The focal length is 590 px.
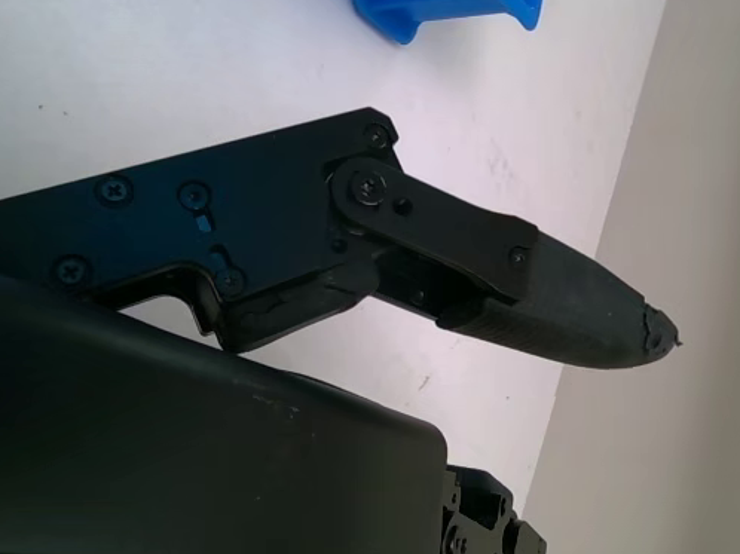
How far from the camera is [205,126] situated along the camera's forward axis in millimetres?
208

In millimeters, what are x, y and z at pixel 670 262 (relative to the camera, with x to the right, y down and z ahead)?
(278, -14, 521)

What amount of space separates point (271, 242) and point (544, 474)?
0.49 m

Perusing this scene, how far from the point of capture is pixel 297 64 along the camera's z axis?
23.6 centimetres

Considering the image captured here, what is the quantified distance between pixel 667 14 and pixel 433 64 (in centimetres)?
45.6

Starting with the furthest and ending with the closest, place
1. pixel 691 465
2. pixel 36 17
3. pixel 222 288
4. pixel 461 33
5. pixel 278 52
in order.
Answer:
pixel 691 465, pixel 461 33, pixel 278 52, pixel 36 17, pixel 222 288

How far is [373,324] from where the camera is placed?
29.0 centimetres

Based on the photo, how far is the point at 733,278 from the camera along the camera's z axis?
49.3cm

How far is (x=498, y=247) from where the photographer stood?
0.287 ft

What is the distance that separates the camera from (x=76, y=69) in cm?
17.4

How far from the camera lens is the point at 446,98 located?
1.048ft

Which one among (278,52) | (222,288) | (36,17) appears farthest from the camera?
(278,52)

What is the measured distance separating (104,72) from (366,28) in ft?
0.41

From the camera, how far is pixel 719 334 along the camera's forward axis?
48.2 cm

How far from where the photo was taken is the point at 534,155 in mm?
414

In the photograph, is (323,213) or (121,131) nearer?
(323,213)

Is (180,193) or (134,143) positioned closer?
(180,193)

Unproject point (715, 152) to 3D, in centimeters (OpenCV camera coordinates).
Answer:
(33.3, -12.0, 54.0)

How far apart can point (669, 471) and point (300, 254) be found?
49.1 centimetres

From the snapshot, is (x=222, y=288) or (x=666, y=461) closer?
(x=222, y=288)

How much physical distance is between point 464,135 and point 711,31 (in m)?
0.43

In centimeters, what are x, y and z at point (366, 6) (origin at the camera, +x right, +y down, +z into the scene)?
(-0.1, -11.6, 25.2)

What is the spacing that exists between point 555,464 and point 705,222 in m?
0.26
